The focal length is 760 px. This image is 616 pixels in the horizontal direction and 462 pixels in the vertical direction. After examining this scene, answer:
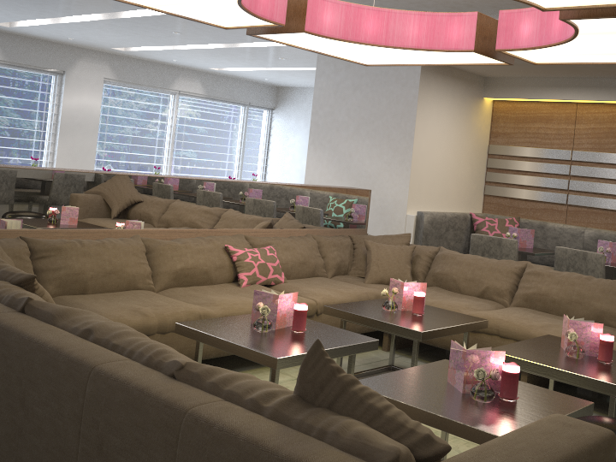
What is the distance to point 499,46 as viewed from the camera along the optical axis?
398cm

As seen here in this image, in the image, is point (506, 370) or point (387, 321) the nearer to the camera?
point (506, 370)

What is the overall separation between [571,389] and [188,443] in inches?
134

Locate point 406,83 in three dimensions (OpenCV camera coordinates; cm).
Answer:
(87, -130, 655)

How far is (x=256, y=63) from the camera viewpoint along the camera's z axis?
10.8 m

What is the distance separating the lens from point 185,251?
176 inches

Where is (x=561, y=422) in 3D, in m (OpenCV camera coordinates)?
(0.62, 0.47, 1.90)

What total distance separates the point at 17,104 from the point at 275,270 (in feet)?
24.1

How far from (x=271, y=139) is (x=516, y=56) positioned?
33.7 feet

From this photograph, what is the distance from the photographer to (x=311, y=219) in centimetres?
569

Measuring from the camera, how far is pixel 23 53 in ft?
34.4

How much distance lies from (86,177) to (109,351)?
7.64 feet

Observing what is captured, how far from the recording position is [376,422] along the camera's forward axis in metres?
1.71

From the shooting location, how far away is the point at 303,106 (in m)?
13.6

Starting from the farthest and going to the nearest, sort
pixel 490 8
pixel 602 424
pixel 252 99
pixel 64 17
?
pixel 252 99 > pixel 64 17 > pixel 490 8 > pixel 602 424

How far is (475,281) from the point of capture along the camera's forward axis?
16.7ft

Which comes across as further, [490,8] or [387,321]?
[490,8]

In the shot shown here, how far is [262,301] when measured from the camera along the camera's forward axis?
11.8ft

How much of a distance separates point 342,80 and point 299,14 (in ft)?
9.88

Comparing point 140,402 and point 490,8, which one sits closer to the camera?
point 140,402

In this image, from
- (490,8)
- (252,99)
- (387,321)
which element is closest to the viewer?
(387,321)

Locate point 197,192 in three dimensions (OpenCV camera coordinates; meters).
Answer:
(-0.71, -0.25, 4.87)

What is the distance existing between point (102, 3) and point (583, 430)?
21.6ft
